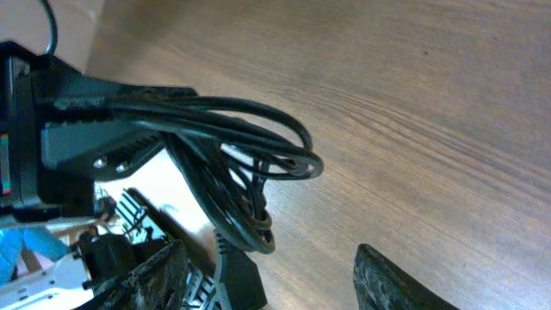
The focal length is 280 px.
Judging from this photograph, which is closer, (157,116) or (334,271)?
(157,116)

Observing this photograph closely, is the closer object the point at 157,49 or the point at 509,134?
the point at 509,134

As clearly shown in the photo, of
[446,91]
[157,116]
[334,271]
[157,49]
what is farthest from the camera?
[157,49]

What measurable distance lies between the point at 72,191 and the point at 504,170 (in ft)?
1.23

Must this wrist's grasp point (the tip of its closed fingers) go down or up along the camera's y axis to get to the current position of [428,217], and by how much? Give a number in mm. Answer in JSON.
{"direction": "down", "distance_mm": 38}

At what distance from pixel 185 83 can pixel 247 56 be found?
0.16 metres

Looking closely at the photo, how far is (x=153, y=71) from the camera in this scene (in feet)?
2.01

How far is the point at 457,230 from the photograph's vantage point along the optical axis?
30.4cm

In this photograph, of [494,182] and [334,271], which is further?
[334,271]

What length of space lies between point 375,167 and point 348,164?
36 mm

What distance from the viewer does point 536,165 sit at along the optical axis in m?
0.27

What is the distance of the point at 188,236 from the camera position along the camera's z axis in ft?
1.76

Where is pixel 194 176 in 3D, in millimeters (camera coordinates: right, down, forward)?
(-43, 12, 153)

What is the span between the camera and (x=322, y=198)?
1.282ft

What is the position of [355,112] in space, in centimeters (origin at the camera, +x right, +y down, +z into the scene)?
(11.0, -5.6, 37.1)

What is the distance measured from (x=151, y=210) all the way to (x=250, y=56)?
38.4cm

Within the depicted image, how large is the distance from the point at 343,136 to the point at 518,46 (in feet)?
0.66

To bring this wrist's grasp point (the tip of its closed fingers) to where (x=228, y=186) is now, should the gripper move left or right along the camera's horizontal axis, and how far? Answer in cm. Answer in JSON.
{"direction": "left", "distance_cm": 2.5}

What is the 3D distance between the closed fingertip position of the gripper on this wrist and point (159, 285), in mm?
37

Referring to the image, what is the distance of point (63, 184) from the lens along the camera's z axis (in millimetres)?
149

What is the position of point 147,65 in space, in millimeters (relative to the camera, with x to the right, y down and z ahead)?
(-283, -200, 628)

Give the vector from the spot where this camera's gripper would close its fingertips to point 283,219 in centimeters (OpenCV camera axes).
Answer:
(1.6, 6.3, 32.8)

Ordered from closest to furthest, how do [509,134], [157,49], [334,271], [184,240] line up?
[509,134] < [334,271] < [184,240] < [157,49]

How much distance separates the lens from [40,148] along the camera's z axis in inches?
5.38

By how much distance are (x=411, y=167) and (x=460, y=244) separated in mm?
97

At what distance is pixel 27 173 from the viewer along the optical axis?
0.13 metres

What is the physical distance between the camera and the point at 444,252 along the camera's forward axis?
31.0 cm
